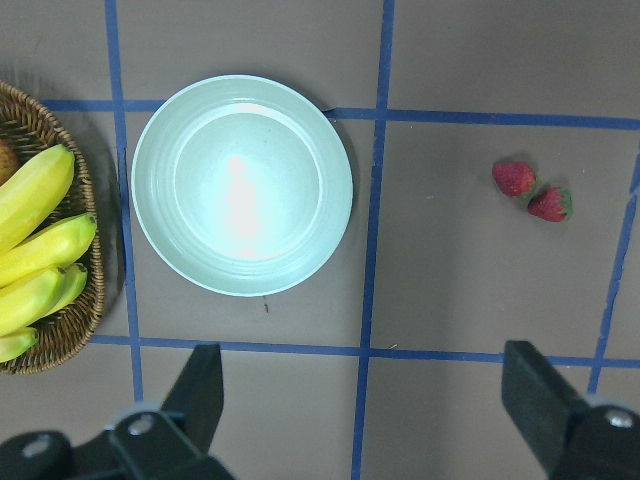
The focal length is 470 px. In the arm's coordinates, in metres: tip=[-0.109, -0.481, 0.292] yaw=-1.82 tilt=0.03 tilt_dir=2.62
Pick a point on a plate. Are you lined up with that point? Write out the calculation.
Plate: pixel (243, 184)
Spot straight below the gripper: (350, 210)
Gap right in the image ≈ -0.099 m
Gap up in the image ≈ 0.023 m
Image right, in the arm's axes = (cos(yaw), sin(yaw)) = (cos(-1.82), sin(-1.82)) = (-0.247, -0.969)
Image up, in the arm's axes = (-sin(yaw), cos(yaw)) = (0.969, -0.247)
Move = gap right · image right + gap up · image up = -0.099 · (-0.247, -0.969) + 0.023 · (0.969, -0.247) = (0.047, 0.090) m
Goal = tip + move = (-0.109, -0.481) + (0.047, 0.090) = (-0.062, -0.391) m
Distance to move = √(0.047² + 0.090²) = 0.102 m
Lined up (within 0.02 m)? 0.102 ≥ 0.02, so no
